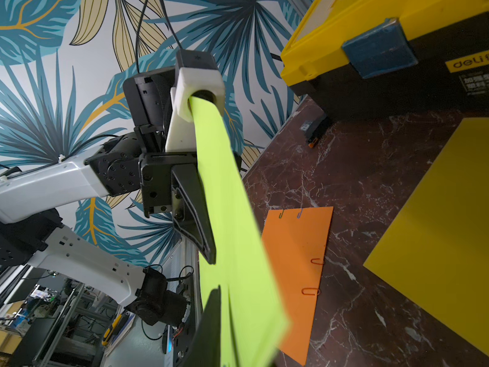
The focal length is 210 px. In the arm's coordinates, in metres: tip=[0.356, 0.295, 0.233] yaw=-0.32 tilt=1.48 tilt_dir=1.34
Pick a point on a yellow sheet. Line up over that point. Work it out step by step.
Yellow sheet: at (461, 238)
Going straight down, the gripper lands at: (227, 298)
Error right in the picture: about 0.114 m
Error up in the picture: about 0.092 m
Picture right, in the arm's axes = (cos(yaw), sin(yaw)) = (cos(-0.32), sin(-0.32)) = (0.949, -0.315)
Picture up, in the arm's axes = (-sin(yaw), cos(yaw)) = (0.315, 0.949)
Move = error right * picture right + error up * picture up = 0.114 * (0.949, -0.315) + 0.092 * (0.315, 0.949) = (0.137, 0.051) m
Goal = tip + move = (0.356, 0.295) + (0.137, 0.051) = (0.493, 0.346) m
Distance to move = sqrt(0.137^2 + 0.051^2) = 0.146 m
Already lined up (within 0.02 m)? 0.146 >= 0.02, so no
